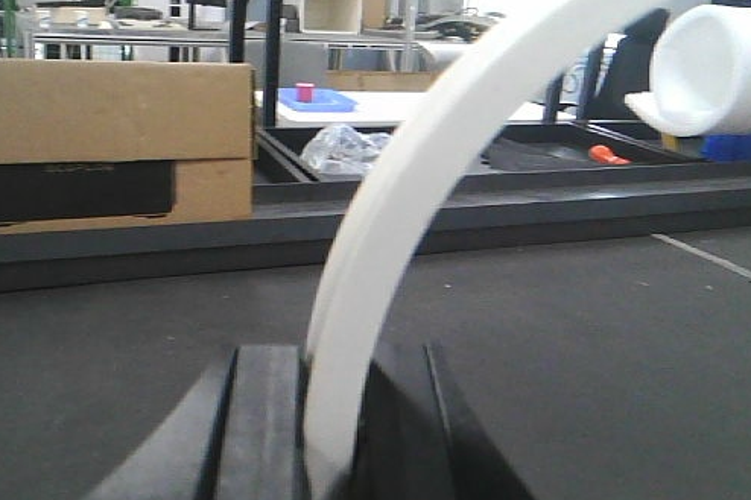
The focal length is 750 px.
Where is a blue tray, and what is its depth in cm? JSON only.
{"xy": [315, 99], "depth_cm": 240.8}
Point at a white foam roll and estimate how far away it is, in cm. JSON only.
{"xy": [744, 69], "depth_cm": 164.4}
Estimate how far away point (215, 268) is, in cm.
102.5
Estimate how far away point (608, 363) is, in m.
0.865
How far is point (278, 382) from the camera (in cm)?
9.7
